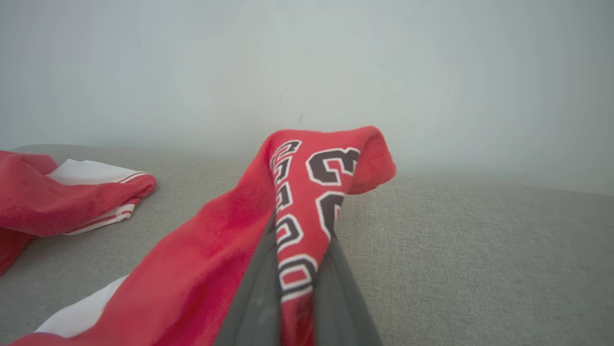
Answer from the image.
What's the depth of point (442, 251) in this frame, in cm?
20.5
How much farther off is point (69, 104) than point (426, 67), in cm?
18.8
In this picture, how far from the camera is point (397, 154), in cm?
42.2
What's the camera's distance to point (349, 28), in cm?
31.4
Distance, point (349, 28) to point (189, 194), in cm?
30.1
